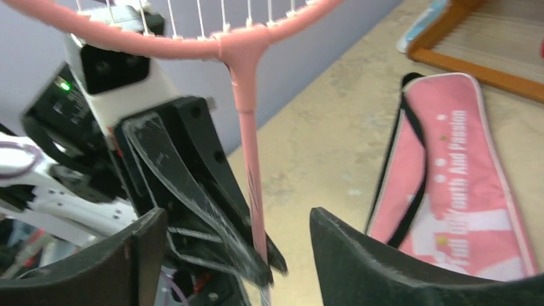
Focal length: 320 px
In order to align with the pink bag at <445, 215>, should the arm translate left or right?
Right.
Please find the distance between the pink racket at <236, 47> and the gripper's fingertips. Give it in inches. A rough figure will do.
3 inches.
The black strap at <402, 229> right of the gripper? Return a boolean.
True
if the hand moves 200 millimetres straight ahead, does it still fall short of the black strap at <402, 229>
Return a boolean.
False
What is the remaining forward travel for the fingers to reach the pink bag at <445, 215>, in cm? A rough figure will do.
13 centimetres.
